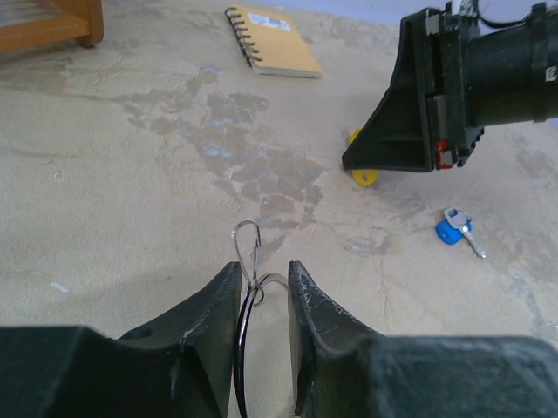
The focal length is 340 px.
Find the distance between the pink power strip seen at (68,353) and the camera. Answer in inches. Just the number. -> not visible
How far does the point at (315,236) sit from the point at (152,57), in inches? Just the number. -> 8.4
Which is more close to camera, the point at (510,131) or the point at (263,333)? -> point at (263,333)
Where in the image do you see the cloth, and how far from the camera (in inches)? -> no cloth in view
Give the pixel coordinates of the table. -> (392,279)
